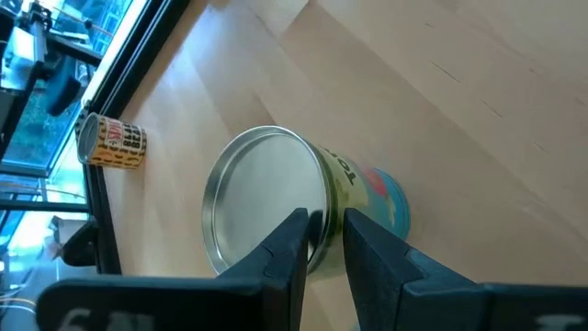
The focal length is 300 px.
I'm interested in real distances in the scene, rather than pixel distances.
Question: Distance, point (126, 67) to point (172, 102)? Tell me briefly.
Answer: Around 13.0 centimetres.

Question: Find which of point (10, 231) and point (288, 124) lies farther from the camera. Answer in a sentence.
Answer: Point (10, 231) is more distant.

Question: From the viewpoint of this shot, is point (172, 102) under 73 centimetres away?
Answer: Yes

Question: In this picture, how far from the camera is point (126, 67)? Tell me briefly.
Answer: 43.3 centimetres.

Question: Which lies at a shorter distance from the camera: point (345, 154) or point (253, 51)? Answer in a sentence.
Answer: Point (345, 154) is closer.

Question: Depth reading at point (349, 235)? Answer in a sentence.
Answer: I'd estimate 9.3 centimetres.

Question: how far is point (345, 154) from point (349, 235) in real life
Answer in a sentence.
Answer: That's roughly 12.3 centimetres.

